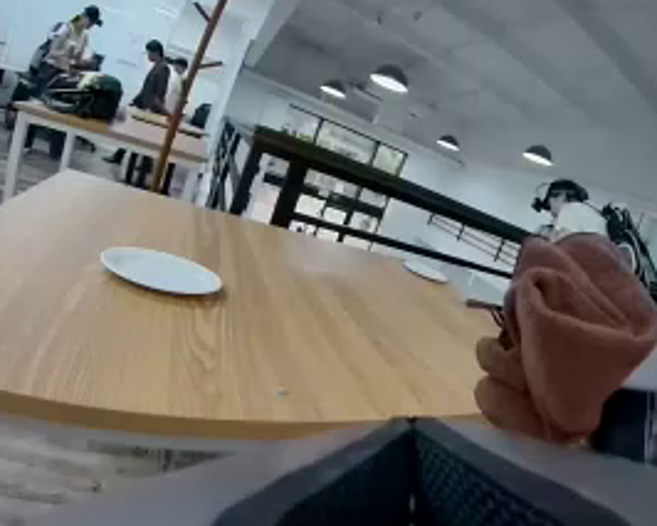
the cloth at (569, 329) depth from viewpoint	0.12 metres
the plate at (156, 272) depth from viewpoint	0.56 metres
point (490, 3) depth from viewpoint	3.50 metres
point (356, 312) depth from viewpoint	0.70 metres
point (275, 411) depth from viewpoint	0.38 metres
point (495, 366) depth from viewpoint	0.19 metres
